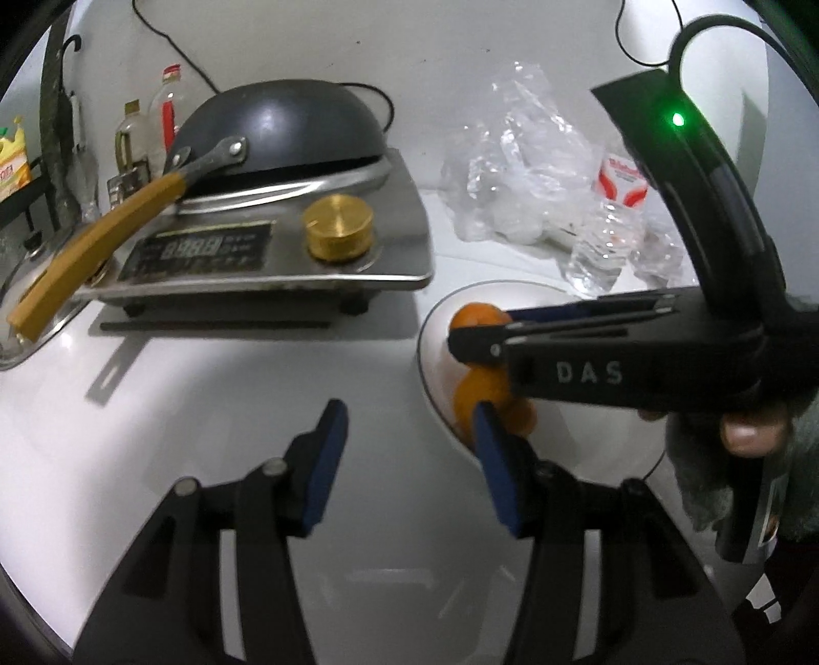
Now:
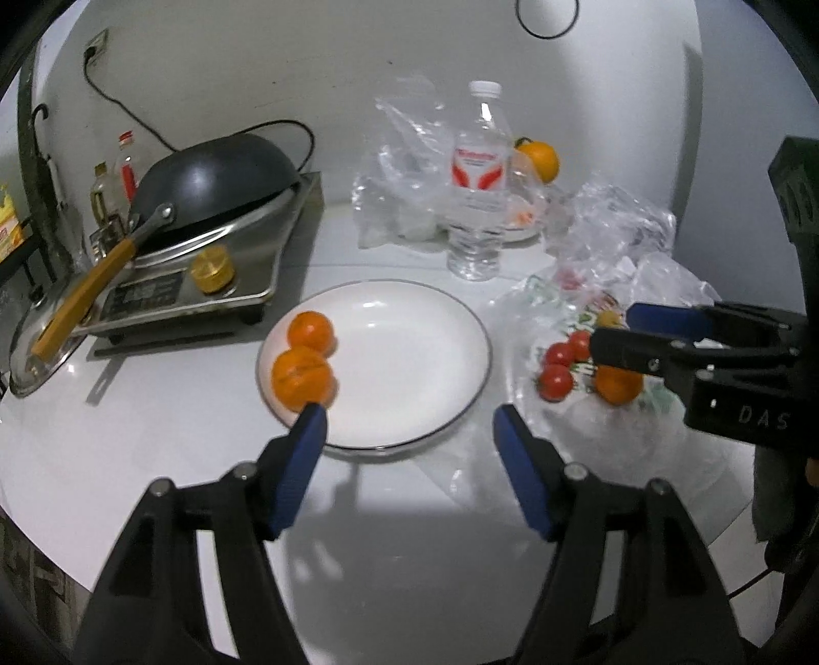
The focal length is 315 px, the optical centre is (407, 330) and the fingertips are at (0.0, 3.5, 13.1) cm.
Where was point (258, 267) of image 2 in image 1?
[403, 238]
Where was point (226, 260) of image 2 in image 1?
[370, 217]
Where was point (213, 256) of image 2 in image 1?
[346, 207]
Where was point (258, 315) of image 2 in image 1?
[365, 305]
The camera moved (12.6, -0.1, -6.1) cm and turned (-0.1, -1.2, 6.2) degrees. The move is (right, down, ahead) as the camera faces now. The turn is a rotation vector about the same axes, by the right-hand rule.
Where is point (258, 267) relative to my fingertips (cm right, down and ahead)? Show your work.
Same point in image 1: (403, 238)
Lens distortion: too large to triangulate
Depth: about 25.0 cm
Right of the camera: about -13.0 cm
Down from the camera: about -5.6 cm
Offset = (right, down, depth) - fingertips = (-13.0, -5.6, 25.0) - (0.0, 3.5, 13.1) = (-13.0, -9.1, 11.9) cm
Is that point where the fingertips would close? no
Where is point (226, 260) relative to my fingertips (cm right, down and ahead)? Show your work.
Same point in image 1: (370, 217)
Lens distortion: too large to triangulate
Depth: about 22.4 cm
Right of the camera: about -14.9 cm
Down from the camera: about -5.8 cm
Offset = (right, down, depth) - fingertips = (-14.9, -5.8, 22.4) - (0.0, 3.5, 13.1) = (-14.9, -9.3, 9.3) cm
Is that point where the fingertips would close? no
